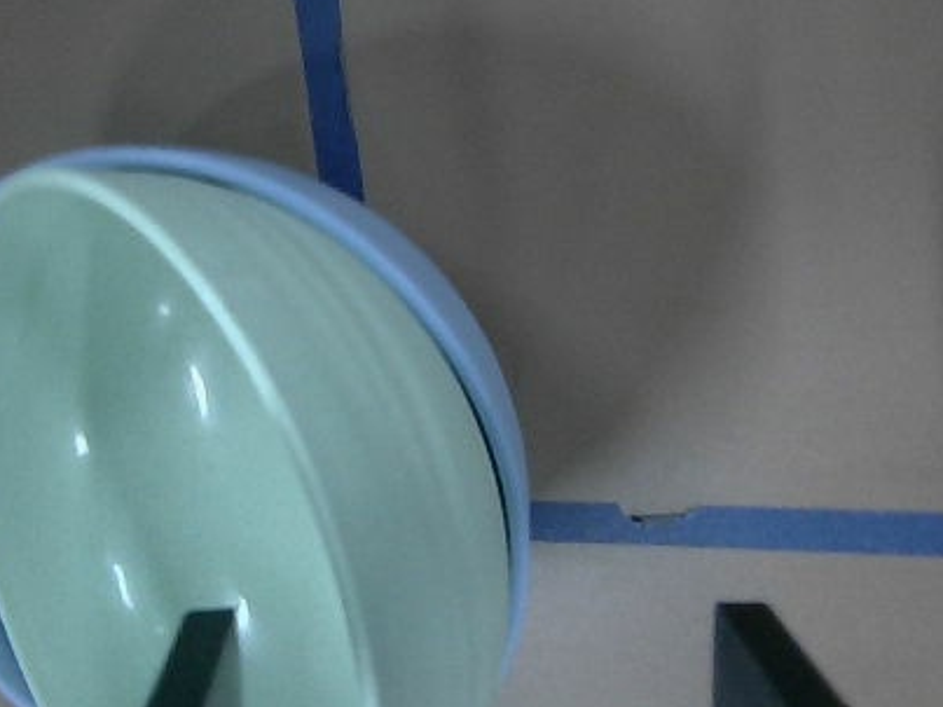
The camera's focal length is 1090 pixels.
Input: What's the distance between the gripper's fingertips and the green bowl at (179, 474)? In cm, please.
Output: 10.4 cm.
